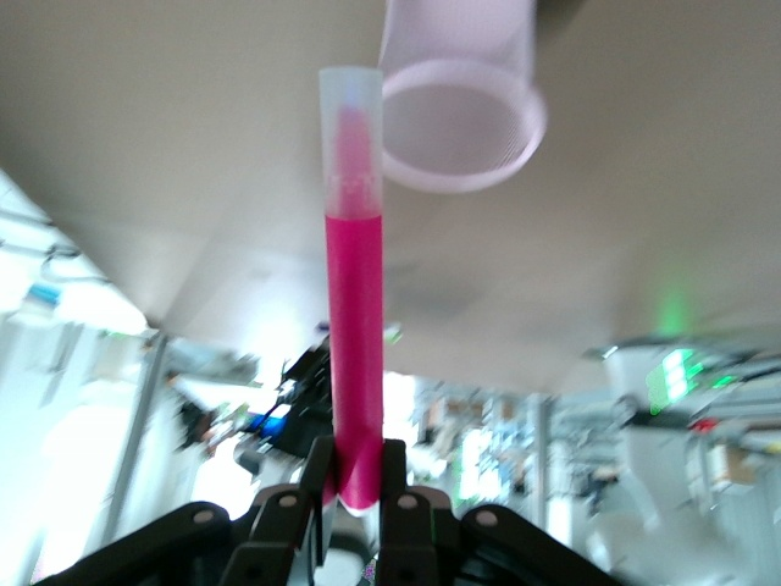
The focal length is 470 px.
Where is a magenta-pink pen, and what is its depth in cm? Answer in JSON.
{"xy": [355, 293], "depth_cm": 12.4}
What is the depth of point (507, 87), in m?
0.208
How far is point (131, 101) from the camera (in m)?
0.381
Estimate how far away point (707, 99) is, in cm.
31.2
